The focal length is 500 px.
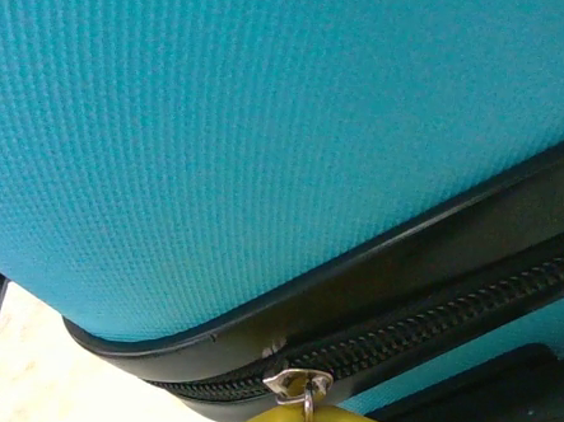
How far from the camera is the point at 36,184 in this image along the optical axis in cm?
6.6

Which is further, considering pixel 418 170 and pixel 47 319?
pixel 47 319

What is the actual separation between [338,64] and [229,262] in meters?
0.033

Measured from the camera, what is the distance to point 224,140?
0.225 ft

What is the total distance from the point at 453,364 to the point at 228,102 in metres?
0.069

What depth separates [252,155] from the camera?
0.070 m

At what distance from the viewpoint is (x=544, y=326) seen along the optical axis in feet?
0.311

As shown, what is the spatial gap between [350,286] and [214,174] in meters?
0.028

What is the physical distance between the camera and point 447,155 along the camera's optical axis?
7.4 cm

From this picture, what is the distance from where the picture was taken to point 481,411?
9.7 cm

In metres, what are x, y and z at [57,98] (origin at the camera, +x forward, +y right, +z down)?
(0.060, -0.026, -0.013)

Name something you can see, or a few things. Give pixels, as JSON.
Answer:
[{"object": "black zipper band", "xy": [507, 295]}]

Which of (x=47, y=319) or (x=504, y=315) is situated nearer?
(x=504, y=315)

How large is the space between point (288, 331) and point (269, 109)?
0.120 feet

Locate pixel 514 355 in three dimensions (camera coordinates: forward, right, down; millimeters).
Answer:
(98, 48, 30)

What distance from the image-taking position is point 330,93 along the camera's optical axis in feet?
0.221

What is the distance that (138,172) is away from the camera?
6.9cm
